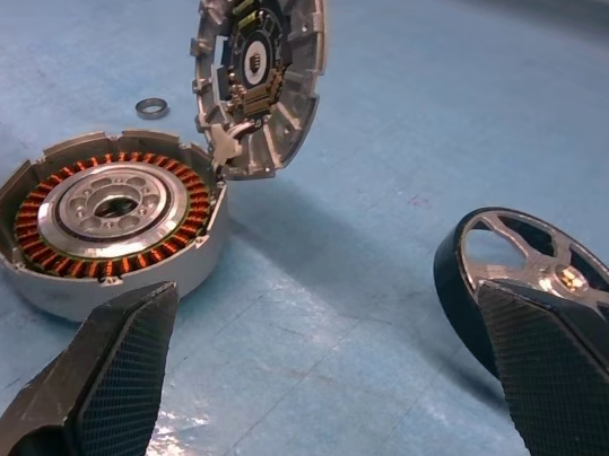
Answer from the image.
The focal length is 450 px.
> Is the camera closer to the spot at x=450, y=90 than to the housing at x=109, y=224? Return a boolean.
False
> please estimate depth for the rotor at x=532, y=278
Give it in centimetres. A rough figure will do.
17 cm.
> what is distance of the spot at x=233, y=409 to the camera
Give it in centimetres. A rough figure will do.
16 cm.
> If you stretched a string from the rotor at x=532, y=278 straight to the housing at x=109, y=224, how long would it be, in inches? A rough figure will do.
7 in.
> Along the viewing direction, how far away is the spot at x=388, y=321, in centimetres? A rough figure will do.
19 cm.
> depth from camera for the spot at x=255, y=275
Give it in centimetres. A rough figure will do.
20 cm.
